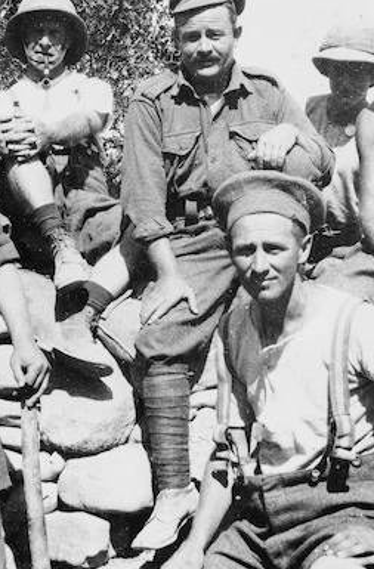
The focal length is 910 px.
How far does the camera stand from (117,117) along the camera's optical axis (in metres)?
10.3

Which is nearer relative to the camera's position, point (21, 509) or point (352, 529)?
point (352, 529)

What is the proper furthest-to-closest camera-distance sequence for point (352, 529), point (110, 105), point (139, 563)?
point (110, 105)
point (139, 563)
point (352, 529)

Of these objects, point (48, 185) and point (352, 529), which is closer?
point (352, 529)

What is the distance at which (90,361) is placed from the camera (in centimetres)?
386

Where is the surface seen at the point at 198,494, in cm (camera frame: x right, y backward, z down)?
(5, -378, 85)

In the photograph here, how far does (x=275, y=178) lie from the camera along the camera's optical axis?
11.1ft

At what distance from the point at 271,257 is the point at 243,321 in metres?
0.38

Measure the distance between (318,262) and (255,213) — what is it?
1170mm

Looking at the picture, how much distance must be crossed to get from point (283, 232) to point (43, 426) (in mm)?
1417

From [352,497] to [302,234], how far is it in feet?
3.13

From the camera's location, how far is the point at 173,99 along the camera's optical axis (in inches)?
166

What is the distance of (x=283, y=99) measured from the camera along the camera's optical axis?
424 cm

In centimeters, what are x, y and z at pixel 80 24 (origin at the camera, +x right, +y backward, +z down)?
(-58, -482, -141)

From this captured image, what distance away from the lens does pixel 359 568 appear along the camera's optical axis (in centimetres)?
312

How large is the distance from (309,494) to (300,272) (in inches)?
32.4

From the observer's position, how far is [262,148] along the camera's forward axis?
383 cm

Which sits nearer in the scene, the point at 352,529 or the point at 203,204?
the point at 352,529

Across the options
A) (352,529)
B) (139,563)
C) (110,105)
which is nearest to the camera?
(352,529)

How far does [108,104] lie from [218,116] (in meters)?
0.80

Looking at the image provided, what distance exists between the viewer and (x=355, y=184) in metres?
4.41

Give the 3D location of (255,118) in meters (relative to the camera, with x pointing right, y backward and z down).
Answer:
(0.32, -4.21, -0.77)

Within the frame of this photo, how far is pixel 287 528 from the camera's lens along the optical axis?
10.9 feet
